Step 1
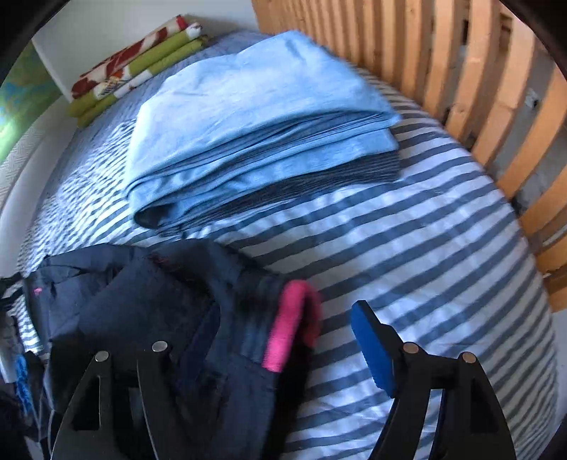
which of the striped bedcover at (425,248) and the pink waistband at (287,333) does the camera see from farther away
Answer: the striped bedcover
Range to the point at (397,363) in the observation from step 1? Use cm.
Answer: 6.1 cm
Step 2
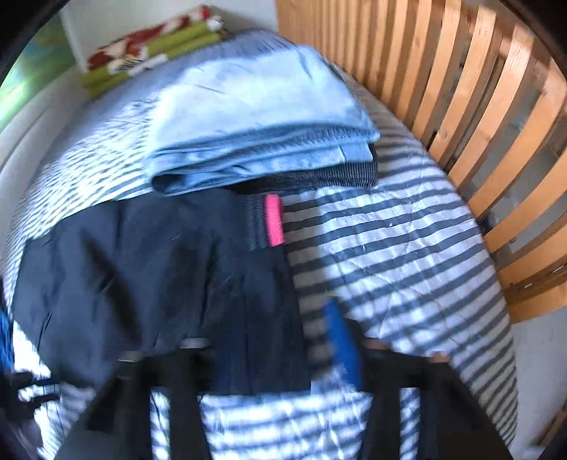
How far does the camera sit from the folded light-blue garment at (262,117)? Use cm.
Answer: 20.0 cm
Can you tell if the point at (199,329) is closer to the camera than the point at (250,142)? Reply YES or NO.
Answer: YES
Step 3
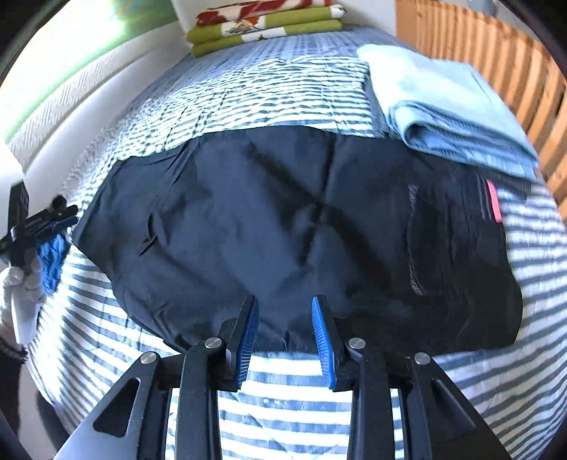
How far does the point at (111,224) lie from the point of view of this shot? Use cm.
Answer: 27.5 cm
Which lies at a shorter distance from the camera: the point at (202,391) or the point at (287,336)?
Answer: the point at (202,391)
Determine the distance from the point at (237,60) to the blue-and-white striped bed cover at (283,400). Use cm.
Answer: 92.3 cm
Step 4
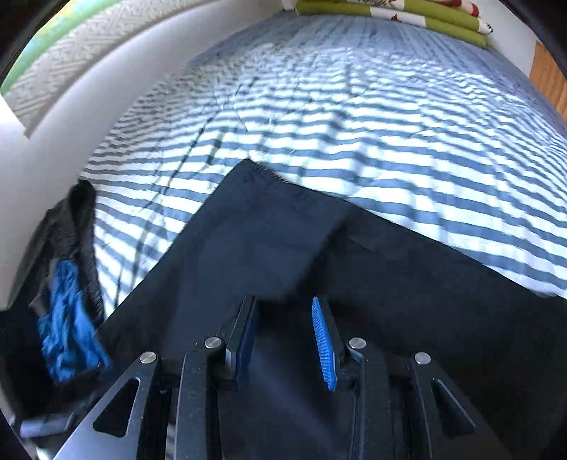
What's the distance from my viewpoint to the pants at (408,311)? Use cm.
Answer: 11.5 cm
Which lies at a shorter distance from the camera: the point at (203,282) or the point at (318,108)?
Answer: the point at (203,282)
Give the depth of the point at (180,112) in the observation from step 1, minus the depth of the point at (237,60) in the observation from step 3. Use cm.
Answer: -40.4 cm
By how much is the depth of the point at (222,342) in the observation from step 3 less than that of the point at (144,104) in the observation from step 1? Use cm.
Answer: 12.6 cm
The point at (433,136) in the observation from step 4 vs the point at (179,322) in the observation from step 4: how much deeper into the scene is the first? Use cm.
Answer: 2.5 cm
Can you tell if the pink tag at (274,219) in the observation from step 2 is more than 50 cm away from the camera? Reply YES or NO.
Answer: NO
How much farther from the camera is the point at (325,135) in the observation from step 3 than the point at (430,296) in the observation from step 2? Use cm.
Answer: 5.4 cm
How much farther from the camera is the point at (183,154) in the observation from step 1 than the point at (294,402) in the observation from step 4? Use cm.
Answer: 2.7 cm
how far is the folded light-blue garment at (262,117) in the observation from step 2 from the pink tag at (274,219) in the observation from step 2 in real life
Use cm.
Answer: 11.1 cm
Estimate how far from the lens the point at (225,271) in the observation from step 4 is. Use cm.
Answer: 15.9 cm
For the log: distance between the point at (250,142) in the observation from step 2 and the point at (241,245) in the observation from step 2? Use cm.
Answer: 10.5 cm
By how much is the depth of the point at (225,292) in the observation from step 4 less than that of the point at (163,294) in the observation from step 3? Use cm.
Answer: 4.6 cm
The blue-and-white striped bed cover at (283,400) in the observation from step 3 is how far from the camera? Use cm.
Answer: 14.6 cm
